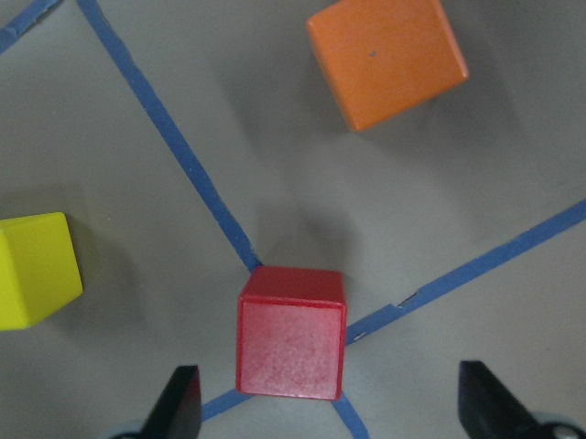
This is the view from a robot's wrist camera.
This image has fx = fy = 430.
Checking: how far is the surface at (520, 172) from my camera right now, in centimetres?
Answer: 21.3 cm.
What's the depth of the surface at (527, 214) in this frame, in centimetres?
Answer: 21.7 cm.
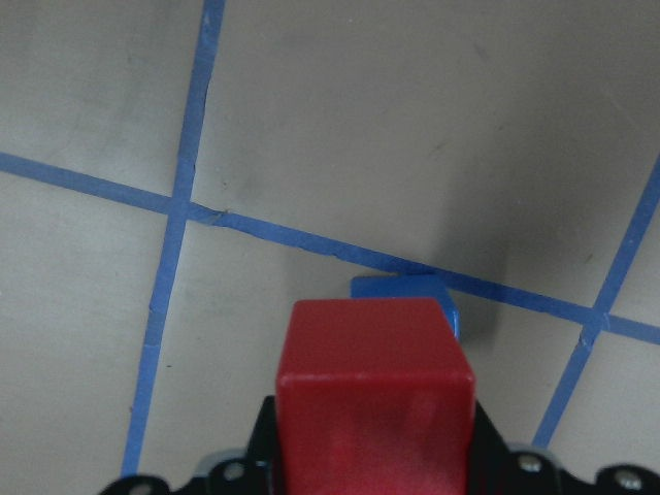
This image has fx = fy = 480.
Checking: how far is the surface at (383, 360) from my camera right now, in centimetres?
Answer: 12.5 cm.
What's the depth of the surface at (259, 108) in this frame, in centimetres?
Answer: 23.8 cm.
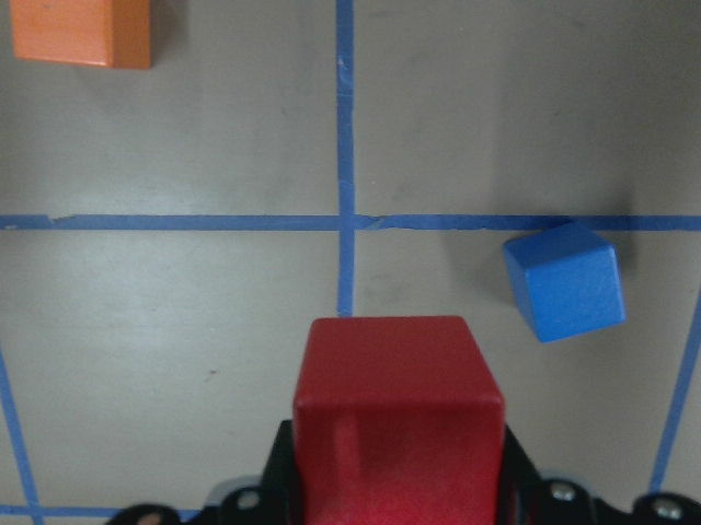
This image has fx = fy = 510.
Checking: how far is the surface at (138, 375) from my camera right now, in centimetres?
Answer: 35.5 cm.
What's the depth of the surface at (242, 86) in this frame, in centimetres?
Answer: 29.2 cm.
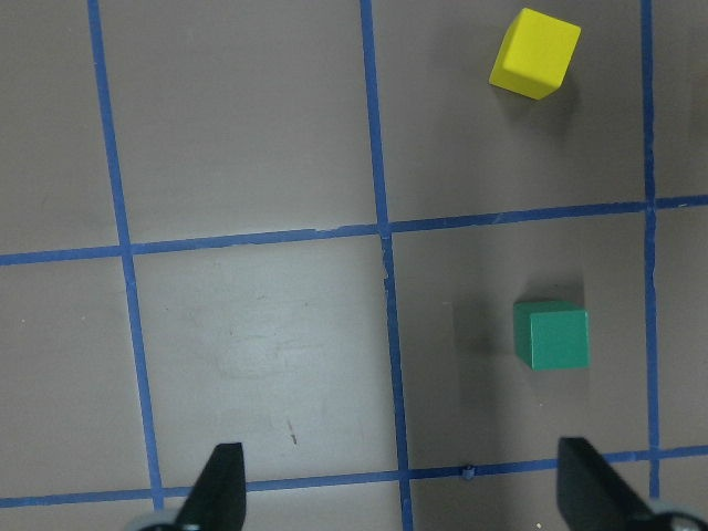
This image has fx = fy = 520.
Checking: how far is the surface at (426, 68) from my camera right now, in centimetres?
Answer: 44.4 cm.
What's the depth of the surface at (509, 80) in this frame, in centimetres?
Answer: 42.7 cm.
